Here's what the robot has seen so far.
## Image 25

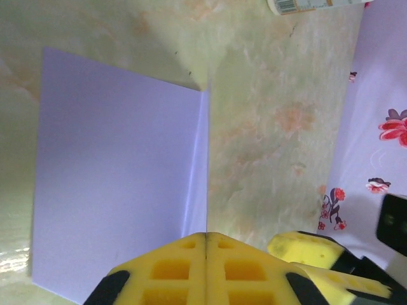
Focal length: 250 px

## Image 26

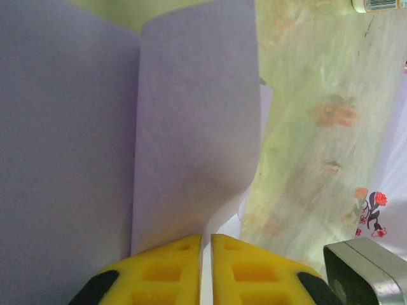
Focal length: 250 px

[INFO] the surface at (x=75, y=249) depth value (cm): 6
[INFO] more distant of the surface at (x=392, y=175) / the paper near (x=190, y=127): surface at (x=392, y=175)
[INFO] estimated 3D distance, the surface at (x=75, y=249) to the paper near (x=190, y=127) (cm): 4
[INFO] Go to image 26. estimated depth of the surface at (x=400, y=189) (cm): 54
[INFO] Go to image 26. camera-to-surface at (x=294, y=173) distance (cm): 16
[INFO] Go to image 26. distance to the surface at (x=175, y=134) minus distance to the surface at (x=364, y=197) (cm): -44
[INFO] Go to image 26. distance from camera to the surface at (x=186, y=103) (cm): 6
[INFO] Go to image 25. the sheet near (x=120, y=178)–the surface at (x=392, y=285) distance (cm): 20
